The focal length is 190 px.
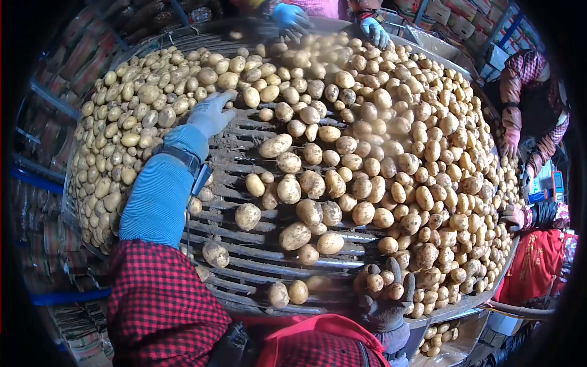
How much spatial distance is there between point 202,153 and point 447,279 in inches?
28.08

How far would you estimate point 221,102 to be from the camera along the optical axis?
14.36 inches

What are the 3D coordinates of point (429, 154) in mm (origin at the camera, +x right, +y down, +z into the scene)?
(310, -76, 353)

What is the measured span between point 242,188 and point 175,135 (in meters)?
0.19

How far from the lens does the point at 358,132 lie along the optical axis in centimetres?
39.4

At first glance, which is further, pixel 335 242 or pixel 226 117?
pixel 226 117

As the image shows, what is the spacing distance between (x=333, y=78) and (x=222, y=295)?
605mm

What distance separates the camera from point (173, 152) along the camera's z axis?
269 mm

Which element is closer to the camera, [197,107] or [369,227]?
[197,107]

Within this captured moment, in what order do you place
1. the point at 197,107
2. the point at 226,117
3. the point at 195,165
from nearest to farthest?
1. the point at 195,165
2. the point at 197,107
3. the point at 226,117

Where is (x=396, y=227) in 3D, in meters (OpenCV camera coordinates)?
(0.227, 0.090, 0.378)

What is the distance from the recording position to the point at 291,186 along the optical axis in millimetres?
361

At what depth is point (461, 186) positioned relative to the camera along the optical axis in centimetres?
36.8

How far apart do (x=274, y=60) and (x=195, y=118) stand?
1.122ft

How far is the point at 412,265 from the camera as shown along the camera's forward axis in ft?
1.19

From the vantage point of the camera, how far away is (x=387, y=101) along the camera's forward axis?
1.319 feet

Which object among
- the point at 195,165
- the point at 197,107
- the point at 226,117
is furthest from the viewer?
the point at 226,117

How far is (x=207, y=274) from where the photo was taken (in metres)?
0.35

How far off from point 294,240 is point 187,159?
0.818ft

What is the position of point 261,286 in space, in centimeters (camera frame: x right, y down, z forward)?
(-7.9, 21.8, 36.9)

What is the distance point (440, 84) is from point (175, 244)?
0.81m

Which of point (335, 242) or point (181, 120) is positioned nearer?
point (335, 242)

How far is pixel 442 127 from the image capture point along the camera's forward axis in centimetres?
36.5
